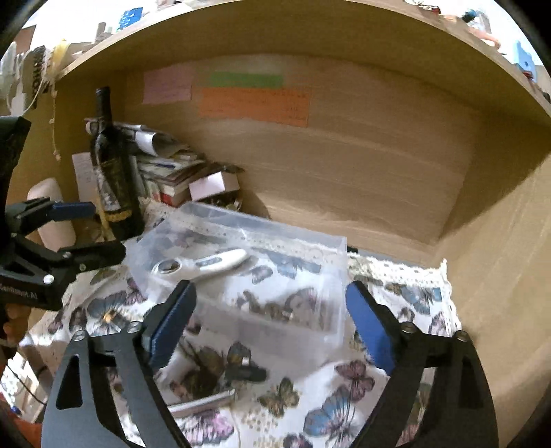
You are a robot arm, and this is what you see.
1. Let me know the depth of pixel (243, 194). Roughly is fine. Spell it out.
seventeen inches
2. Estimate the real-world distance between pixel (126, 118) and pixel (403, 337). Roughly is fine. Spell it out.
twenty-five inches
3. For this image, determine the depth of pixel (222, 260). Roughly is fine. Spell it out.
twelve inches
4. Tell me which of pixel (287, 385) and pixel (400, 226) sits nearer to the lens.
pixel (287, 385)
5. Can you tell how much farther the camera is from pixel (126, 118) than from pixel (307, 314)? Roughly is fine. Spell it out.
six inches
